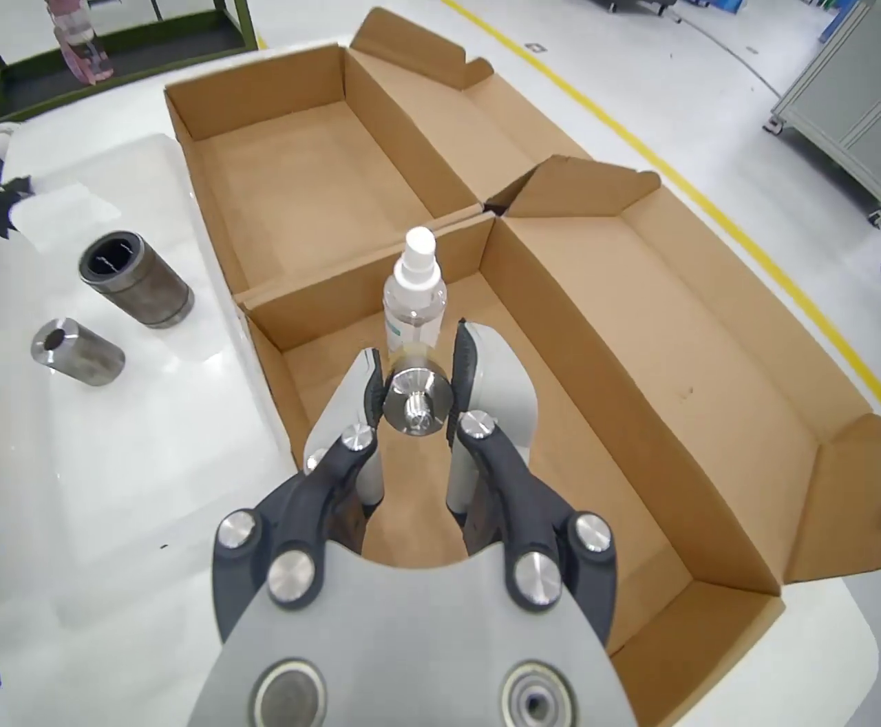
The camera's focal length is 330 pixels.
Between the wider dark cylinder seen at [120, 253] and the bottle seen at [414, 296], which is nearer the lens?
The bottle.
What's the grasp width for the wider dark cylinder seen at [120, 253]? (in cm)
Approx. 5.1 centimeters.
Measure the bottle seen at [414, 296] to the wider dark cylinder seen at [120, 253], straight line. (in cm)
Approx. 25.1 centimeters.
